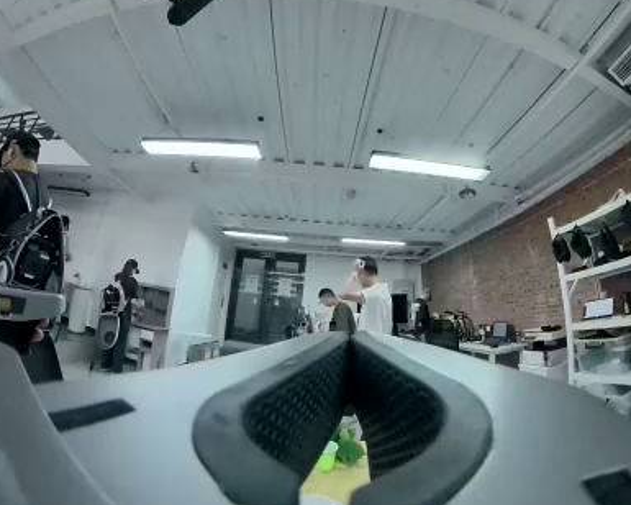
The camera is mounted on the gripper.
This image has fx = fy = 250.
Q1. How far from the camera would you say the surface at (264, 13) is?
A1. I'd estimate 1.17 meters.

Q2. How far from the camera would you say the surface at (558, 350) is?
A2. I'd estimate 1.82 meters.

Q3. How far from the camera would you say the surface at (466, 318) is?
A3. I'd estimate 3.40 meters.

Q4. How far from the camera would you say the surface at (151, 186) is?
A4. I'd estimate 3.91 meters.

Q5. How far from the camera would you say the surface at (245, 54) is?
A5. I'd estimate 1.50 meters.

Q6. How far from the camera would you say the surface at (145, 274) is?
A6. I'd estimate 3.78 meters.

Q7. Not the pixel distance, the real one: how far is the surface at (245, 54) from the surface at (151, 186)?
A7. 3.36 meters or so.

